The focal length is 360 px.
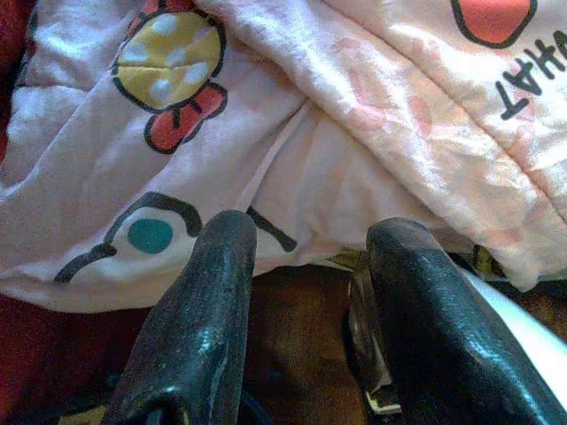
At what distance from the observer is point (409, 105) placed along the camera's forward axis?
0.607 ft

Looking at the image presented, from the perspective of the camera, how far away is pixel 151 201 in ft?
0.72

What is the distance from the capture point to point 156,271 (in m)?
0.23

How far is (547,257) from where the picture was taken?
21.1cm

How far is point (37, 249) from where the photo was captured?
0.806 feet

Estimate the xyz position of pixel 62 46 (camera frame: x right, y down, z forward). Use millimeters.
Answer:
(-139, -105, 223)

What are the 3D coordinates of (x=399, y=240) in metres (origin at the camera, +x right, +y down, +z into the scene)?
(0.026, 0.006, 0.082)

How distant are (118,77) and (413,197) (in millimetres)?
186

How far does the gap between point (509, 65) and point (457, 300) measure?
182 mm

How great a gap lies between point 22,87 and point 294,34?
18.5 centimetres

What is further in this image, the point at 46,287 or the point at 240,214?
the point at 46,287

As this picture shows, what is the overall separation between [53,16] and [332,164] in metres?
0.21

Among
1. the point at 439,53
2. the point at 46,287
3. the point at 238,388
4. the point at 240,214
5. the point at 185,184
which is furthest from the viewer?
the point at 46,287

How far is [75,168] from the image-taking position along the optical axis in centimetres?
22.3

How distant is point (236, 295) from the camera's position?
0.212 feet

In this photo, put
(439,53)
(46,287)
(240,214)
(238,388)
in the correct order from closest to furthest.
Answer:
(238,388)
(240,214)
(439,53)
(46,287)

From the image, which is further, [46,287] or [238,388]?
[46,287]

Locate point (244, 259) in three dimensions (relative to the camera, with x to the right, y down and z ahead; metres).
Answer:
(-0.008, 0.010, 0.076)

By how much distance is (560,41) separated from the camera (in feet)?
0.62

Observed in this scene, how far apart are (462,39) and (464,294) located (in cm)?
17.6

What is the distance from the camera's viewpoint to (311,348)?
616mm

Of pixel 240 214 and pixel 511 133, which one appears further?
pixel 511 133
